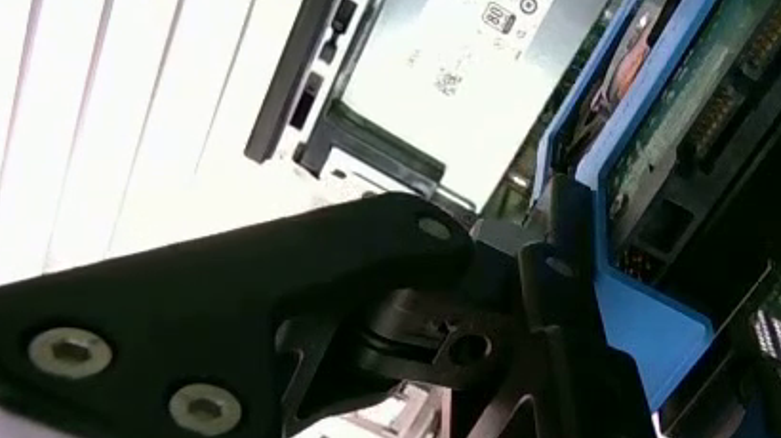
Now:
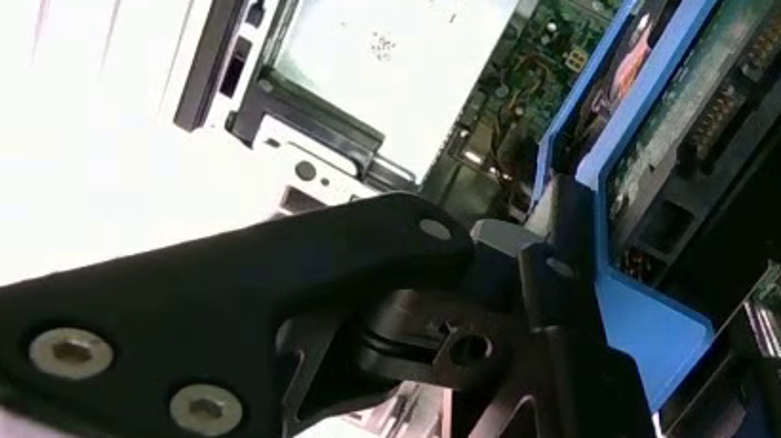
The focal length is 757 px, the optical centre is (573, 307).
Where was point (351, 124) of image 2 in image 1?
[414, 155]
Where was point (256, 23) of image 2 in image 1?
[328, 60]
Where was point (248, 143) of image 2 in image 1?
[315, 174]
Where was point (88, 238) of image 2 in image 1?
hidden
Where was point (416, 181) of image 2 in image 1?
[475, 211]
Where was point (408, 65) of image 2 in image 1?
[473, 99]
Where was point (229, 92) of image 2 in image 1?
[299, 125]
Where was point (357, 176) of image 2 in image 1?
hidden
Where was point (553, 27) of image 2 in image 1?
hidden
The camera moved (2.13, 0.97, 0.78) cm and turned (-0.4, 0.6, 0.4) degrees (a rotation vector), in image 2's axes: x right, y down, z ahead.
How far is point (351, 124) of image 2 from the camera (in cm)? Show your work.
In image 1: (414, 155)
Lens distortion: small
With the camera's turn undone = (414, 155) rotated by (0.4, -0.6, -0.4) degrees = (404, 150)
Disparity in x = 404 - 351 = 53 px
Pixels from centre = 404 - 573 = -169 px
Depth = (focal length * move right - pixels from centre * move ahead) / disparity = (757 * 2.13 - (-169) * 0.78) / 53 = (1612.41 - (-131.82)) / 53 = 1744.23 / 53 = 32.9 cm
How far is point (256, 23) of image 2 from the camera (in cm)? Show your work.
In image 1: (328, 60)
Lens distortion: small
With the camera's turn undone = (328, 60) rotated by (0.4, -0.6, -0.4) degrees = (317, 55)
Disparity in x = 317 - 256 = 61 px
Pixels from centre = 317 - 573 = -256 px
Depth = (focal length * move right - pixels from centre * move ahead) / disparity = (757 * 2.13 - (-256) * 0.78) / 61 = (1612.41 - (-199.68)) / 61 = 1812.09 / 61 = 29.7 cm
